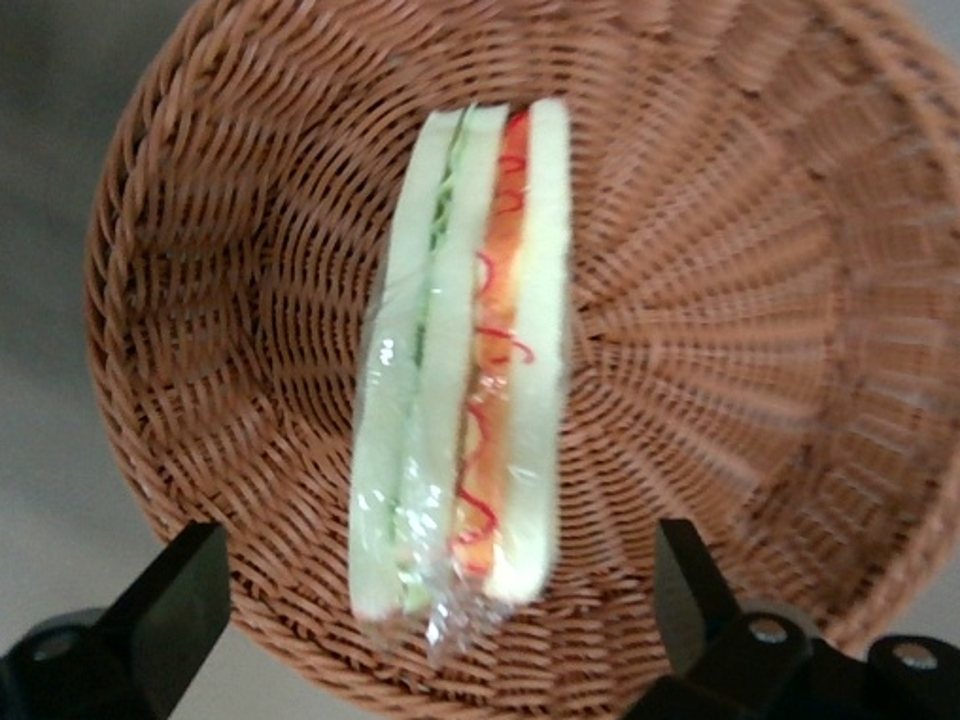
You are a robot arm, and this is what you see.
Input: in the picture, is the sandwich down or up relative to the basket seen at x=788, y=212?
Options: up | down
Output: down
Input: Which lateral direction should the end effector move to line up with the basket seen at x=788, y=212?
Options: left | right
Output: right
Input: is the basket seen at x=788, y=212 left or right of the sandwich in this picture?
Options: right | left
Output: right
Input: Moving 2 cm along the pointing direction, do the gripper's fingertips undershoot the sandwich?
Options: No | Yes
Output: Yes
